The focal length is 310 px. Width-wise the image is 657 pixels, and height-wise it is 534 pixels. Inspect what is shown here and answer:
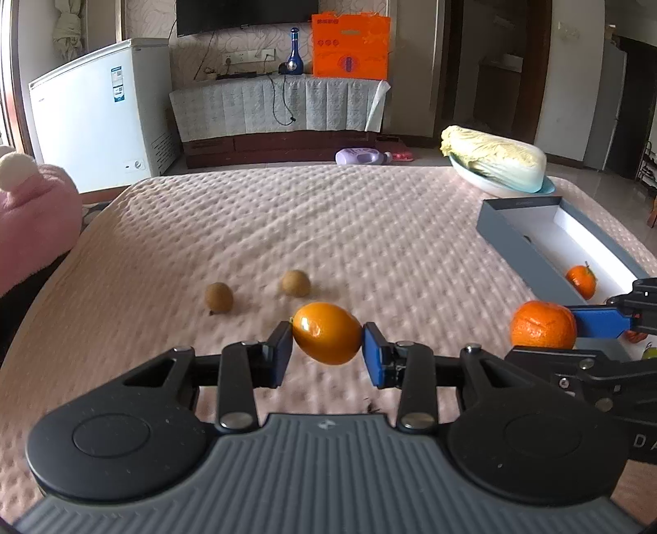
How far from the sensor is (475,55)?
265.0cm

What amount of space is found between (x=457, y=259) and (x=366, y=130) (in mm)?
1536

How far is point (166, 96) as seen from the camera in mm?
1523

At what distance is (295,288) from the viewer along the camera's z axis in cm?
25.4

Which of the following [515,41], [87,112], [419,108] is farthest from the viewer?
[515,41]

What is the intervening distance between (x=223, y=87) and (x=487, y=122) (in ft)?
9.322

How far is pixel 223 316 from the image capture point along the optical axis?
241 mm

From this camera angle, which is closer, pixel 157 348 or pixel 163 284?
pixel 157 348

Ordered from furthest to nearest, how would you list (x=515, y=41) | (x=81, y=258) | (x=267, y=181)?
1. (x=515, y=41)
2. (x=267, y=181)
3. (x=81, y=258)

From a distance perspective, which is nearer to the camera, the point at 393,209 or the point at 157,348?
the point at 157,348

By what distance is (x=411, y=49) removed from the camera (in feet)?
5.493

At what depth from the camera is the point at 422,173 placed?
0.482 m

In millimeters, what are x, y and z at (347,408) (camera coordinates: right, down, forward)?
(12, 98, 182)

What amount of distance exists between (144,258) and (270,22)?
1.891 m

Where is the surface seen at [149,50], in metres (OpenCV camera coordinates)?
(-1.001, -1.157, 1.201)

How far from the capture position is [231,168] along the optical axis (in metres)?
1.694

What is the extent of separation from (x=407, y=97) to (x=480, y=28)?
6.395ft

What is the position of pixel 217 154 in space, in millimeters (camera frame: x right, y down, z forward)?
(-661, -616, 1678)

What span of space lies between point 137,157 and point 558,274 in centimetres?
180.8

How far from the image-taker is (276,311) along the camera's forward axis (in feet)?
0.804

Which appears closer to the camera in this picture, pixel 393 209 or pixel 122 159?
pixel 393 209

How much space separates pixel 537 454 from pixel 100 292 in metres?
0.347

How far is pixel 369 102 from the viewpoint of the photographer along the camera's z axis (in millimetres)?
1544
